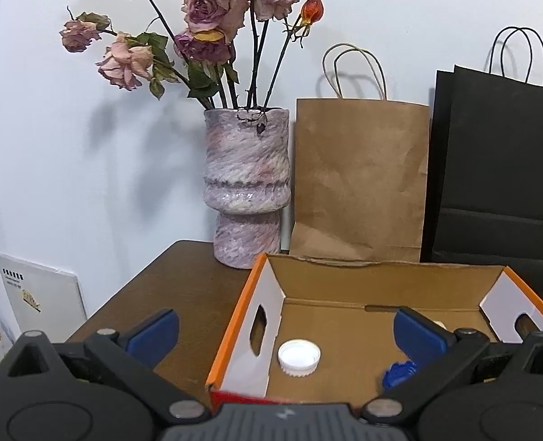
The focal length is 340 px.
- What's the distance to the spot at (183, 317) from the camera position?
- 39.6cm
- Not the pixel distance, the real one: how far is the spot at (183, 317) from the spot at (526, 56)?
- 68.8cm
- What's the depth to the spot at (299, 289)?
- 42.3cm
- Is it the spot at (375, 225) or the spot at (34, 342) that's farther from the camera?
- the spot at (375, 225)
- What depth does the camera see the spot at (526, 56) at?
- 41.3cm
